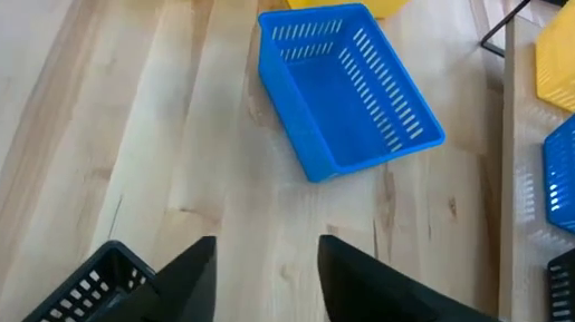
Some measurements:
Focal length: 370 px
TCP line-up move for the black basket at (114,272) (cm):
left by 9 and down by 7
claw tip to the blue basket at (360,122) distance (cm):
27
shift to point the jaws at the yellow basket at (568,47) (cm):
right by 29 and up by 7
approach-axis distance from the gripper tips to the yellow basket at (568,47) (cm):
27
the black basket at (114,272) distance along gripper axis (cm):
10
